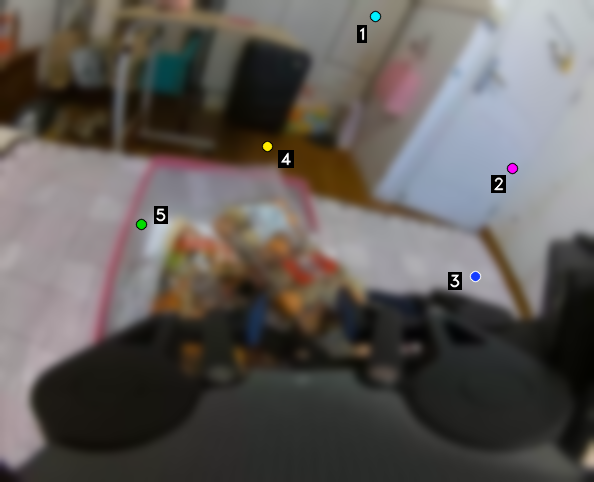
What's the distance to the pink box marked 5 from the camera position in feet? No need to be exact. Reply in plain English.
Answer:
It's about 1 ft away.
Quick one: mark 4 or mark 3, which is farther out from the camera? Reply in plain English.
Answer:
Mark 4, I'd say.
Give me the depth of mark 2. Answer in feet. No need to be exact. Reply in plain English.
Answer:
5 ft.
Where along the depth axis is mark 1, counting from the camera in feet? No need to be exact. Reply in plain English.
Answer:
Somewhere near 4 ft.
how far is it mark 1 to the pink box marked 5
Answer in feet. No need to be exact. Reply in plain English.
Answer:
They're about 6 ft apart.
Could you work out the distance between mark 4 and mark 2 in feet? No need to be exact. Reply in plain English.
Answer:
I get 5 ft.
